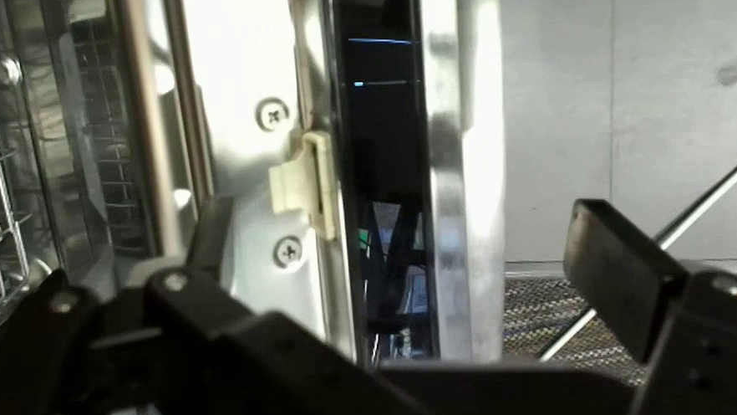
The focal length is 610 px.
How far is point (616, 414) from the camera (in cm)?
8.5
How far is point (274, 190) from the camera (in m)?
0.19
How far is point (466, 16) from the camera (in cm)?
20.0
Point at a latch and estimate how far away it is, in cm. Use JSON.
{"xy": [301, 178], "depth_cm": 18.9}
